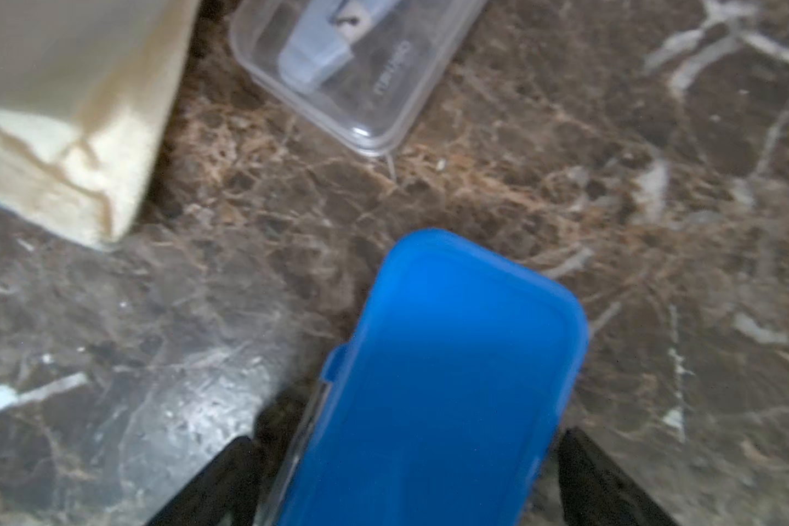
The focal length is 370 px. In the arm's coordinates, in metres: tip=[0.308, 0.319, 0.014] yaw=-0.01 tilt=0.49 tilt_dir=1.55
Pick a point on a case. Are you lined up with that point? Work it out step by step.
Case: pixel (360, 7)
Going straight down, the gripper lands at: (409, 446)
Offset right in the image ~ -0.012 m
Offset up in the image ~ 0.103 m
Image right, in the arm's axes = (cos(yaw), sin(yaw)) = (cos(-0.01), sin(-0.01)) = (1.000, -0.010)
Image up, in the arm's axes = (-sin(yaw), cos(yaw)) = (0.010, 1.000)
Move = offset right * image right + offset up * image up = -0.012 * (1.000, -0.010) + 0.103 * (0.010, 1.000) = (-0.011, 0.103) m
Goal = tip + move = (0.308, 0.319) + (-0.011, 0.103) = (0.297, 0.422) m
Length of the move = sqrt((-0.011)**2 + 0.103**2) = 0.104 m
Lined up (within 0.02 m)? 0.104 >= 0.02, so no
